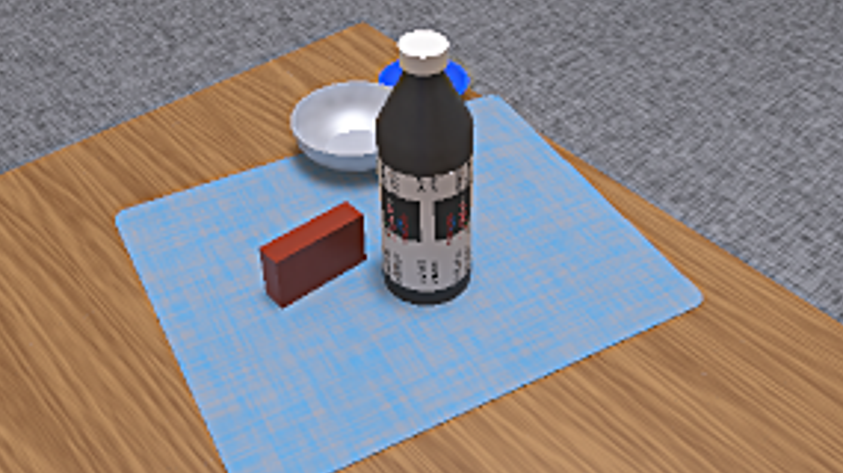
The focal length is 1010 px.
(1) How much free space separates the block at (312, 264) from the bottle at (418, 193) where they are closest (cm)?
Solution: 1.6 cm.
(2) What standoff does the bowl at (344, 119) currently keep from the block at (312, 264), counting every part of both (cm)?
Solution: 6.5 cm.
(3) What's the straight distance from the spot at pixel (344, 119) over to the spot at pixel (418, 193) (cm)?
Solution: 24.1 cm.
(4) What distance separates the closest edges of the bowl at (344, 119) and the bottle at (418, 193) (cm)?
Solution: 7.5 cm.
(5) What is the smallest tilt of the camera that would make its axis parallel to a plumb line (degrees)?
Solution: 47°.
